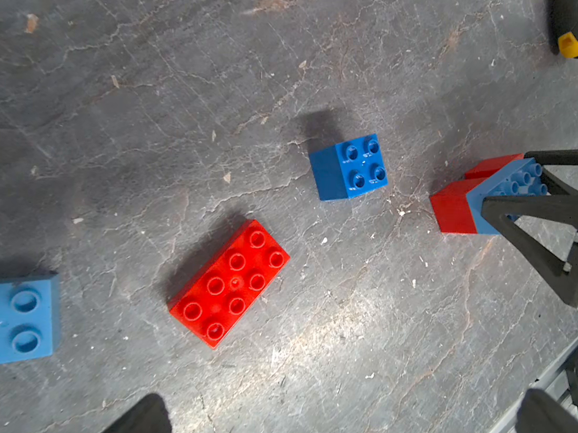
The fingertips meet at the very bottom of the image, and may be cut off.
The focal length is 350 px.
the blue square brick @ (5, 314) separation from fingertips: 15 centimeters
